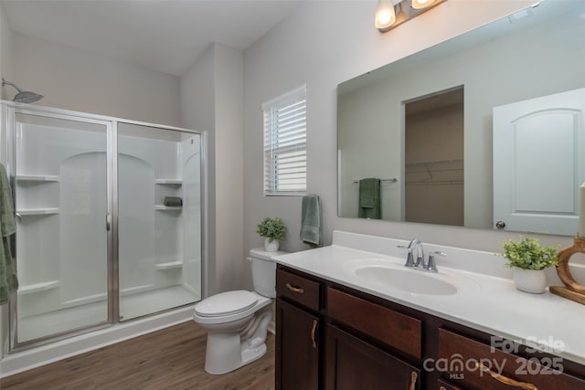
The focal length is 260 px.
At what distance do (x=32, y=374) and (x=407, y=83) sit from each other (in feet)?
10.0

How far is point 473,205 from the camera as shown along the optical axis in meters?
1.20

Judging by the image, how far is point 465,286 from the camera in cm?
102

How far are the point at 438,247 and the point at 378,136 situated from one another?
2.34ft

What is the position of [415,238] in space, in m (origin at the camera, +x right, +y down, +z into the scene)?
(0.66, 0.23, 1.38)

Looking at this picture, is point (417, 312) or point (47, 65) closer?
point (417, 312)

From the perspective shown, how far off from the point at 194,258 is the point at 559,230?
2.83m

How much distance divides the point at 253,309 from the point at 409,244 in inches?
45.8

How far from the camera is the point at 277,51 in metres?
2.28

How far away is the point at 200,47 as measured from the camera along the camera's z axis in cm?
266

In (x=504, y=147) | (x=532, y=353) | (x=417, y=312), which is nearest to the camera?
(x=532, y=353)

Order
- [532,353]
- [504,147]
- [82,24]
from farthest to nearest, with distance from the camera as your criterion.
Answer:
[82,24] > [504,147] > [532,353]

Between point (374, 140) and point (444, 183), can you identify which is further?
point (374, 140)

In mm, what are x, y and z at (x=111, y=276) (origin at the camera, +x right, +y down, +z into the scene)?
(-1642, 736, 2344)

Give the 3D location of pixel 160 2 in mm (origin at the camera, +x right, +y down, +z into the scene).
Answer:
(-1033, -1508, 2025)

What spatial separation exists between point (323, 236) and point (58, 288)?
2478mm

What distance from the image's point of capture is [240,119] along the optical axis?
106 inches

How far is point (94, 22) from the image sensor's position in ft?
7.47

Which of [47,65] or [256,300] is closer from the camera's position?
[256,300]

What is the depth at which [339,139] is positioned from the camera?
175cm

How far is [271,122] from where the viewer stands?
238 centimetres

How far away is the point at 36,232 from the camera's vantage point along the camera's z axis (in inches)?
88.0

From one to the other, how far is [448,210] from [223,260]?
6.62 ft
